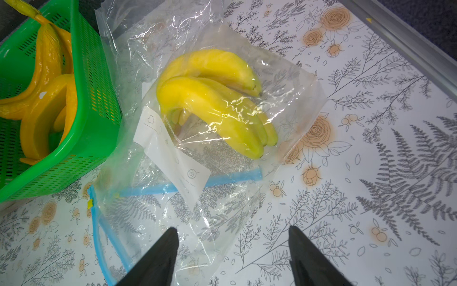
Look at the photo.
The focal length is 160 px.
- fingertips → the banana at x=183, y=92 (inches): 5.7
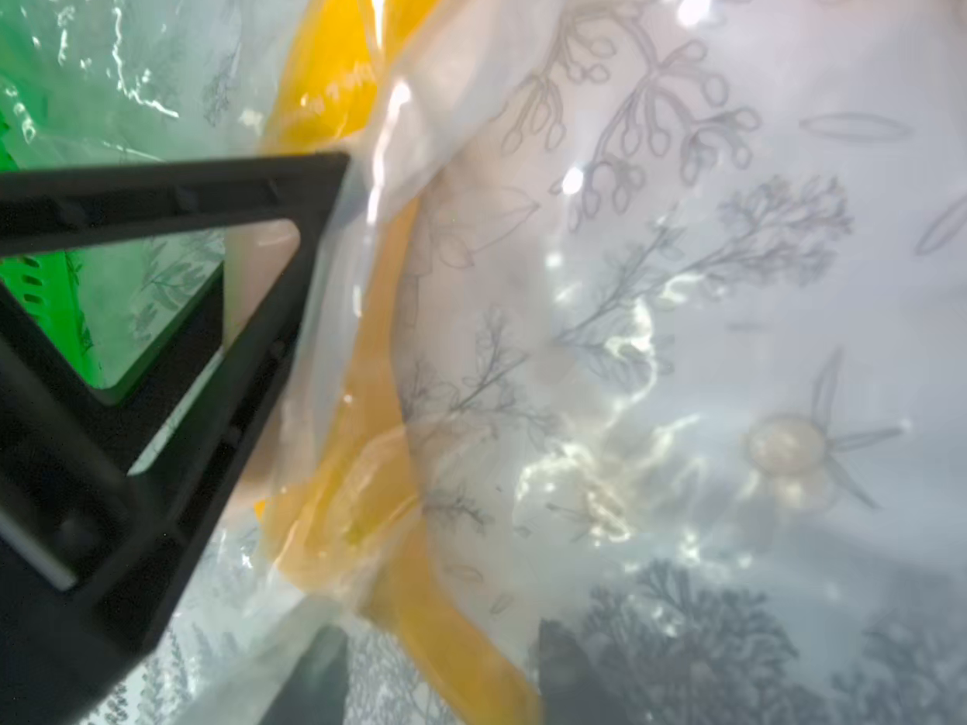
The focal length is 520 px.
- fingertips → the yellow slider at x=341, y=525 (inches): 1.4
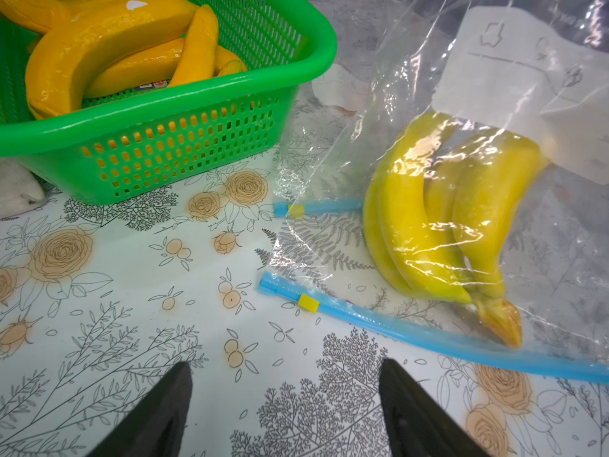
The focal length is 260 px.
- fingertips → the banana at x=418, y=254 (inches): 4.8
